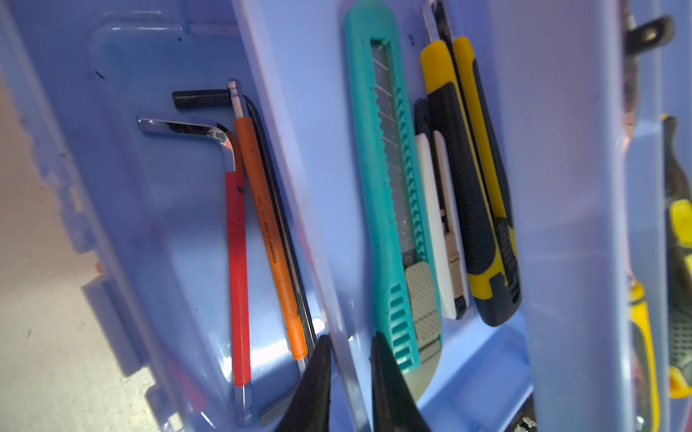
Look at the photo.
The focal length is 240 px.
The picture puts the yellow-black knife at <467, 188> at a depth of 12.5 cm.
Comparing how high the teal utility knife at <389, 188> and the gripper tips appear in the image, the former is higher.
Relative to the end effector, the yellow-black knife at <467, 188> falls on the right.
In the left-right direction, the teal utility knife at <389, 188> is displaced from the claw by 1.8 cm right.
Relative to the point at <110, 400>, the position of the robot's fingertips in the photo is higher.
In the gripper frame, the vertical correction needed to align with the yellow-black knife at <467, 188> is 4.2 cm up.
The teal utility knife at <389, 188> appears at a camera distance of 9.8 cm.
